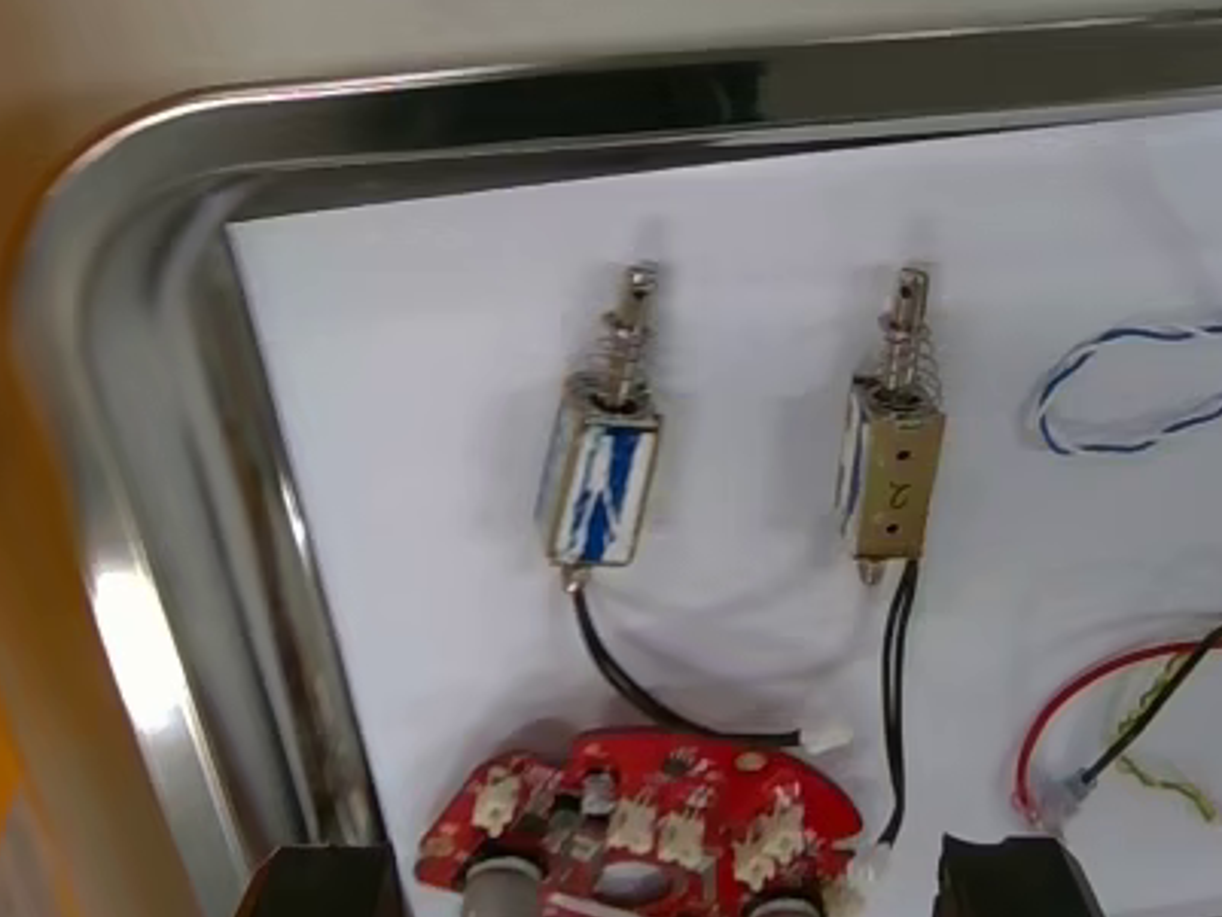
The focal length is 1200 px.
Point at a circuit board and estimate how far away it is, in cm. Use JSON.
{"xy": [617, 848], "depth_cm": 24.5}
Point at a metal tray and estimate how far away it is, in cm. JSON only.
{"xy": [129, 315], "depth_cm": 17.5}
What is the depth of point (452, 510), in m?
0.218
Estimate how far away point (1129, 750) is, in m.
0.267
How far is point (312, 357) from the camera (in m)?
0.202
